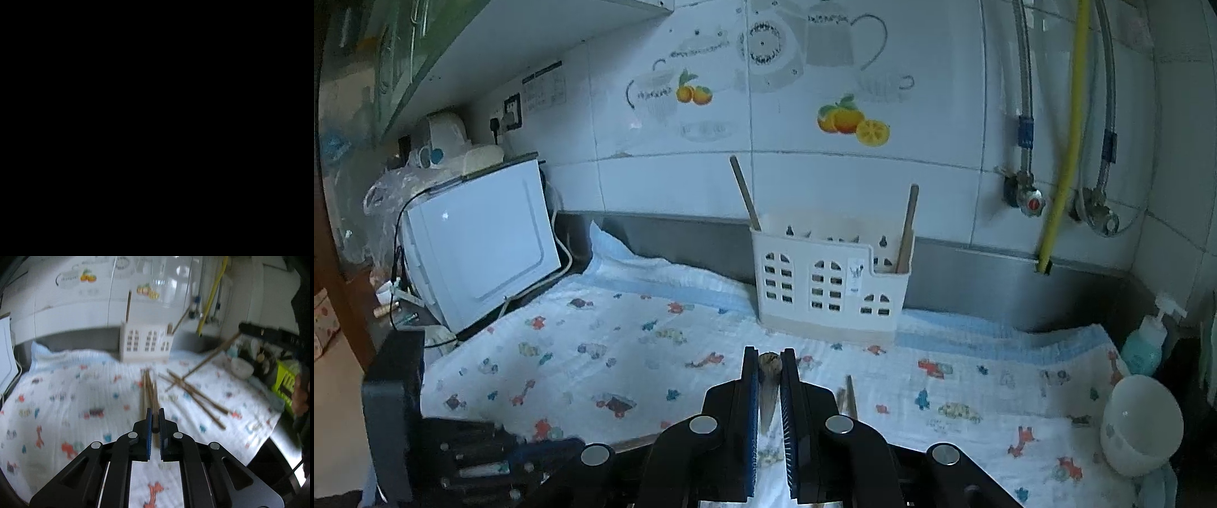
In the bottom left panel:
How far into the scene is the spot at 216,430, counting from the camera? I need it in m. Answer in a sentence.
The spot at 216,430 is at a depth of 0.22 m.
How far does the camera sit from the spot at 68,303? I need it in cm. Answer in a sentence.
The distance from the camera to the spot at 68,303 is 27 cm.
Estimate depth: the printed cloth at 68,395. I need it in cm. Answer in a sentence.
The printed cloth at 68,395 has a depth from the camera of 23 cm.
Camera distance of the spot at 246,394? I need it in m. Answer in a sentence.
Relative to the camera, the spot at 246,394 sits at a depth of 0.35 m.
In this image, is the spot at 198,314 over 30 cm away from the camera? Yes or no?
Yes
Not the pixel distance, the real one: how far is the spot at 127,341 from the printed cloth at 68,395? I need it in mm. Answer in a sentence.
The estimated distance from the printed cloth at 68,395 to the spot at 127,341 is 238 mm.
